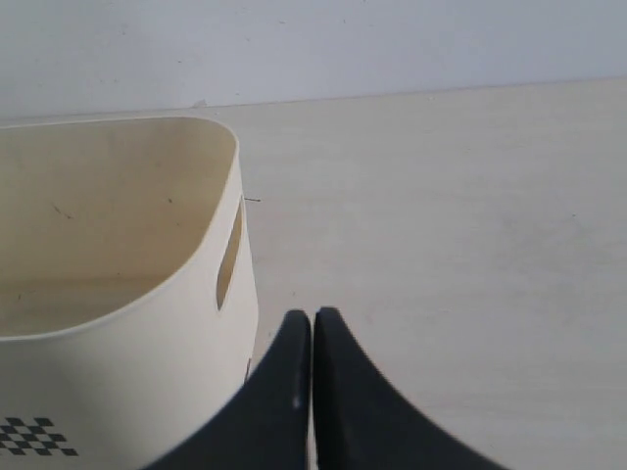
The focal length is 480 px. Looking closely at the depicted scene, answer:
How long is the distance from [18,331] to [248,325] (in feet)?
0.57

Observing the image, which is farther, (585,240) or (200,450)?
(585,240)

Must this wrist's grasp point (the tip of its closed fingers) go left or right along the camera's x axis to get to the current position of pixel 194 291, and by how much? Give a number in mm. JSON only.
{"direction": "left", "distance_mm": 49}

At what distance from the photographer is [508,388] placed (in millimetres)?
285

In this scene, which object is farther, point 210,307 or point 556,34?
point 556,34

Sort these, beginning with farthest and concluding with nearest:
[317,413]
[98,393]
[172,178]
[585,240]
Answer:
[585,240]
[172,178]
[98,393]
[317,413]

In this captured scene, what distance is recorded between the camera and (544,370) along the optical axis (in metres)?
0.29

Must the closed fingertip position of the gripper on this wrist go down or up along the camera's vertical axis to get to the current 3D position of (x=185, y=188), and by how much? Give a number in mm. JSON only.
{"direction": "up", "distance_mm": 49}

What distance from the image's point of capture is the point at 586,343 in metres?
0.31

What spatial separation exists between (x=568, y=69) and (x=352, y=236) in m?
0.42

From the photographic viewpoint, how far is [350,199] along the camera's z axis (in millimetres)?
456

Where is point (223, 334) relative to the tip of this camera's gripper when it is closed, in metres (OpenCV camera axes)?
(-0.044, 0.029, 0.124)

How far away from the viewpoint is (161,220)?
0.34 m

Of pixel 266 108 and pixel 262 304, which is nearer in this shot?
pixel 262 304

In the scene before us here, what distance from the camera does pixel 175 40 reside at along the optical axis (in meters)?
0.61

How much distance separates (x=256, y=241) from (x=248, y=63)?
311 mm

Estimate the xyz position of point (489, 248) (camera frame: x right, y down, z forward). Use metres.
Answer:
(0.141, 0.027, 0.385)

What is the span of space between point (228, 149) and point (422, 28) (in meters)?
0.41

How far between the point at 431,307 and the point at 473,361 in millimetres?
49

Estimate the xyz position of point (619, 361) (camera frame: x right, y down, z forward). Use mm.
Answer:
(186, 89, 294)

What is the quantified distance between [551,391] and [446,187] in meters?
0.22

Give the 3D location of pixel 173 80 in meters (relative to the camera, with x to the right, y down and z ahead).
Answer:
(-0.185, -0.180, 0.652)

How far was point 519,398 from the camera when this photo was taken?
28.0 centimetres

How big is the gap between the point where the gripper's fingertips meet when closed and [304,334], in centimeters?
2.0

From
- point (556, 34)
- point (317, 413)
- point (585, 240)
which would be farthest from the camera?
point (556, 34)

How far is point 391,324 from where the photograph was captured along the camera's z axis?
1.084 feet

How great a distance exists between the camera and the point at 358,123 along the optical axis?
0.58 metres
